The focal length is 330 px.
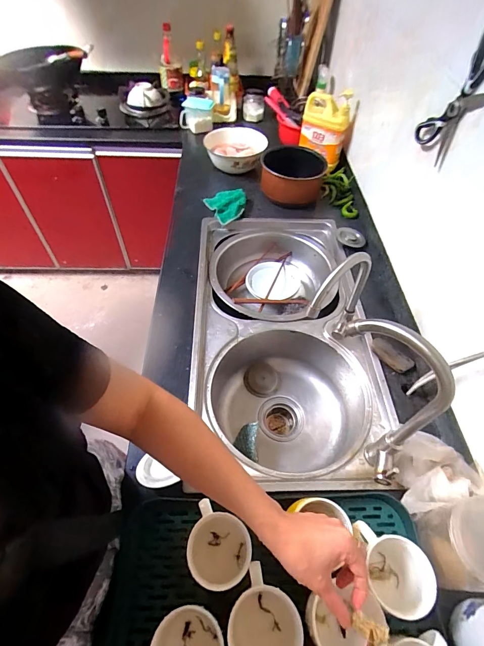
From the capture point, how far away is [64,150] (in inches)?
50.14

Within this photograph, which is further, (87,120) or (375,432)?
(87,120)

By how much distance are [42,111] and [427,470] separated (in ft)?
5.850

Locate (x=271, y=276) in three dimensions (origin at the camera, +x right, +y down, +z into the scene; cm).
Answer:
(8.5, -13.4, 96.0)

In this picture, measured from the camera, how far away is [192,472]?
36.7 centimetres

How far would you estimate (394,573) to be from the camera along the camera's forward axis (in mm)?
469

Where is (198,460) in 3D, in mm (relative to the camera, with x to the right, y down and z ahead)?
(-47, 150, 360)

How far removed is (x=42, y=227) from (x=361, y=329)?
1622mm

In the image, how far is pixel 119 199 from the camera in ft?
4.910

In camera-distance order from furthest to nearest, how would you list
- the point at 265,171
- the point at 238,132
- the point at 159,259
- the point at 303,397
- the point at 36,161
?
the point at 159,259 → the point at 36,161 → the point at 238,132 → the point at 265,171 → the point at 303,397

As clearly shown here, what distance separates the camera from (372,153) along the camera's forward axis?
108.9 cm

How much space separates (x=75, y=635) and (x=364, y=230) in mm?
992

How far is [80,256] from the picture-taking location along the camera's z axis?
168.0cm

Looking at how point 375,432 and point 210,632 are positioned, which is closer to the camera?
point 210,632

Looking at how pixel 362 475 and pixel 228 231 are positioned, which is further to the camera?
pixel 228 231

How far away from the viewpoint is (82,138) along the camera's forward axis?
1238 mm

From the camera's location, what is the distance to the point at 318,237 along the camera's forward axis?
0.992 m

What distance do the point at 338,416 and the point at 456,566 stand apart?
13.69 inches

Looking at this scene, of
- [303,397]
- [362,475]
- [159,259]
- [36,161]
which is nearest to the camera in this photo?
[362,475]

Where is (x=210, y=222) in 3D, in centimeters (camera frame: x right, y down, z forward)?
(-9.1, -29.5, 96.5)

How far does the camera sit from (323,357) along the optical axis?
79.4cm

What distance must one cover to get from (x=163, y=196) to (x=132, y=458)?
125.0 centimetres

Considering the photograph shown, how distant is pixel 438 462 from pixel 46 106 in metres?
1.771
